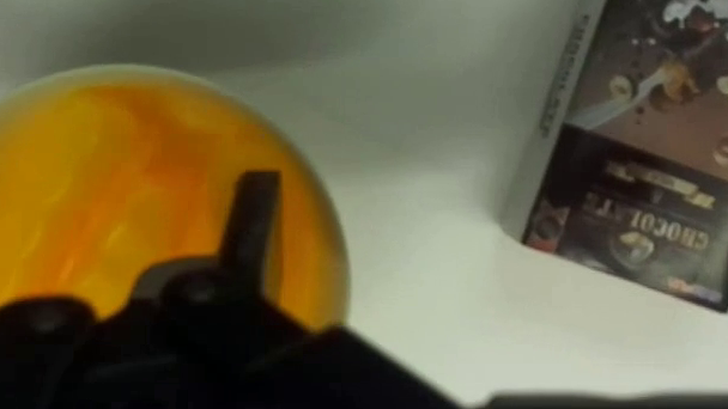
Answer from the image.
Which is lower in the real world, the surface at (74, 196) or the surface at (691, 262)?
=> the surface at (691, 262)
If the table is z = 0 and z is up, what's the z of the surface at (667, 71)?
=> 0.7 in
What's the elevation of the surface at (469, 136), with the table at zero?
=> 0.0 in
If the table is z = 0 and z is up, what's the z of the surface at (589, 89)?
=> 0.7 in
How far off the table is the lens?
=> 7.9 in
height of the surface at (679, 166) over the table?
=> 0.7 in
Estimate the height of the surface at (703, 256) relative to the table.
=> 0.8 in
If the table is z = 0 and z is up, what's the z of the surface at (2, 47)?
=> 0.0 in
